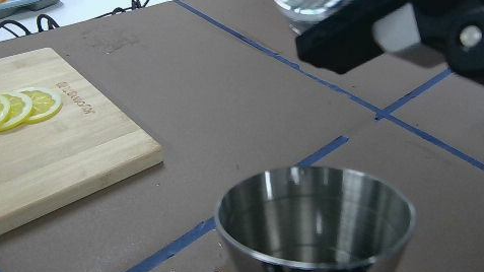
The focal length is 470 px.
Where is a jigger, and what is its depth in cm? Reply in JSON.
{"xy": [317, 236], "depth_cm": 14.5}
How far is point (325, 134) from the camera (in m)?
0.495
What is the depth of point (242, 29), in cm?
68.8
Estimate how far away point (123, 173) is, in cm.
40.5
